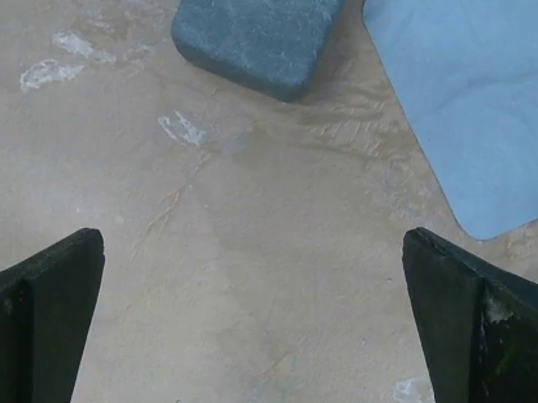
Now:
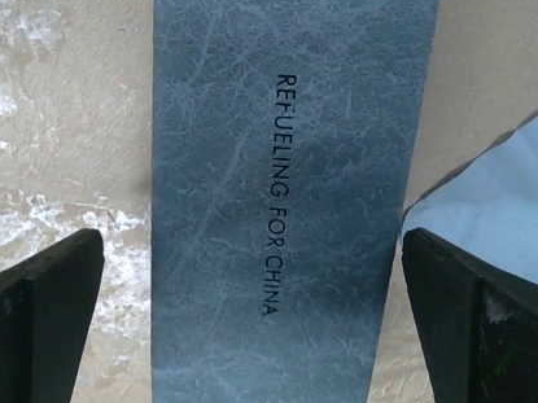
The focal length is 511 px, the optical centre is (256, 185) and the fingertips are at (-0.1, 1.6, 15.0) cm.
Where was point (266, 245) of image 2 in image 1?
out of view
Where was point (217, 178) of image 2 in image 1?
out of view
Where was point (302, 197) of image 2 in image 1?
out of view
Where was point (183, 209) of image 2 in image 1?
out of view
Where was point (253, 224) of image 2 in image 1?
out of view
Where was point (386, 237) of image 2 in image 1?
out of view
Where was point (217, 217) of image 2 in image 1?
out of view
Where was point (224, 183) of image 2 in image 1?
out of view
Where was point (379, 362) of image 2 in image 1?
[324, 104]
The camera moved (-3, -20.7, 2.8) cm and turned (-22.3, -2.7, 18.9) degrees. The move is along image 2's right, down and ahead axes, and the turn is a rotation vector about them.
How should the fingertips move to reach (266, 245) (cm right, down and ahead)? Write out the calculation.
In image 1: out of view, so can't triangulate
Depth by eye ~ 13.5 cm
Right of the camera = (x - centre x) * depth / focal length = (266 - 256) * 13.5 / 511 = 0.3 cm
Down from the camera = (y - centre y) * depth / focal length = (245 - 185) * 13.5 / 511 = 1.6 cm
Offset = (right, down, depth) - fingertips = (0.3, 1.6, 13.5) - (-0.1, 1.6, 15.0) = (0.4, 0.0, -1.5) cm
Is that point where the fingertips would close? maybe
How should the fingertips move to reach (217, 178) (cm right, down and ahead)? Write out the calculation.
In image 1: out of view, so can't triangulate
Depth by eye ~ 13.0 cm
Right of the camera = (x - centre x) * depth / focal length = (217 - 256) * 13.0 / 511 = -1.0 cm
Down from the camera = (y - centre y) * depth / focal length = (178 - 185) * 13.0 / 511 = -0.2 cm
Offset = (right, down, depth) - fingertips = (-1.0, -0.2, 13.0) - (-0.1, 1.6, 15.0) = (-0.9, -1.8, -2.0) cm
Is that point where the fingertips would close? no
